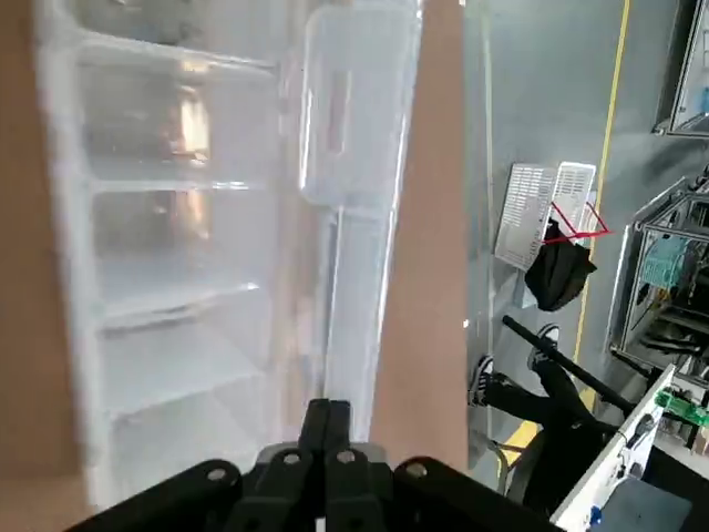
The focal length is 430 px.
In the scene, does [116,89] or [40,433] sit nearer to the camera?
[116,89]

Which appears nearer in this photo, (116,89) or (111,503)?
(116,89)

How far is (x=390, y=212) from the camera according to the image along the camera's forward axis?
250 millimetres

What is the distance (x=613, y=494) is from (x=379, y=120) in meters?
2.043

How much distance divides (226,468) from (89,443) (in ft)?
0.866

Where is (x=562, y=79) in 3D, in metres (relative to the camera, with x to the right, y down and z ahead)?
(0.902, -0.826, 1.862)

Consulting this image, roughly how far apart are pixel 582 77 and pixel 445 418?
1.954 meters

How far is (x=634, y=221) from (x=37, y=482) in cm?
342.1

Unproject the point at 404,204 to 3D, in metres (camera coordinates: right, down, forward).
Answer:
(0.049, -0.064, 0.434)

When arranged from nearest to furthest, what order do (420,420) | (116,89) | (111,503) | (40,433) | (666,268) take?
(116,89)
(40,433)
(111,503)
(420,420)
(666,268)

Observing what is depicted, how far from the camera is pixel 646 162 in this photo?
8.992 feet

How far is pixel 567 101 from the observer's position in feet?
6.353

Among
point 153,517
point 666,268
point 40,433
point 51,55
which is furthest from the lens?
point 666,268

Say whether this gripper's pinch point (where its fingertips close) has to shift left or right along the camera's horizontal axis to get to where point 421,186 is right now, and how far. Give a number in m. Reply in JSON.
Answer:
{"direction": "right", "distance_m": 0.076}

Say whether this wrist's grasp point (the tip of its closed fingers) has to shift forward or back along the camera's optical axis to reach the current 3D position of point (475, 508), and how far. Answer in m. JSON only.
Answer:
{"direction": "back", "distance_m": 0.068}

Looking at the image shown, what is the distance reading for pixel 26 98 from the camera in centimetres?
22.6

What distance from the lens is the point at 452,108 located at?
1.425 ft

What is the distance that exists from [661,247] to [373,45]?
3665 mm

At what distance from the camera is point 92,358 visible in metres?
0.286

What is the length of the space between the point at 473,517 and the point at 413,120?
14.77 inches

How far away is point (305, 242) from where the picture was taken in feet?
1.166

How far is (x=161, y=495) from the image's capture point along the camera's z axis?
0.094 metres

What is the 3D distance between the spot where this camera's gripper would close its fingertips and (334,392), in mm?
103

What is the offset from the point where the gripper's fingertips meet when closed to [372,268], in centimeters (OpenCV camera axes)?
(1.8, -5.4, 9.5)

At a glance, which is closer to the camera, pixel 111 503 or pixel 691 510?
pixel 111 503

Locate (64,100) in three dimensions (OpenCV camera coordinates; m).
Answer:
(-0.161, -0.093, 0.235)

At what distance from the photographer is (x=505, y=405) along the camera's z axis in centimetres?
219.5
